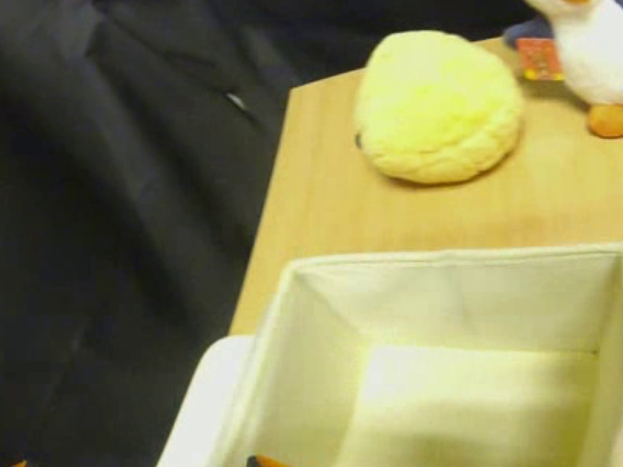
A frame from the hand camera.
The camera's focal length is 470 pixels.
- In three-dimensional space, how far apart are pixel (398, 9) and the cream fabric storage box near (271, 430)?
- approx. 73.0 cm
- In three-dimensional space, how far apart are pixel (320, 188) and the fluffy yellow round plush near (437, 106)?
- approx. 22.3 cm
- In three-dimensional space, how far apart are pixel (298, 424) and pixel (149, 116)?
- approx. 74.4 cm
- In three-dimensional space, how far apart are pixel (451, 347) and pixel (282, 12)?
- approx. 71.5 cm
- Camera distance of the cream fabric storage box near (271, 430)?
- approx. 25.2 cm
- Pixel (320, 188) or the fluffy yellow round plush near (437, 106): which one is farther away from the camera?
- pixel (320, 188)
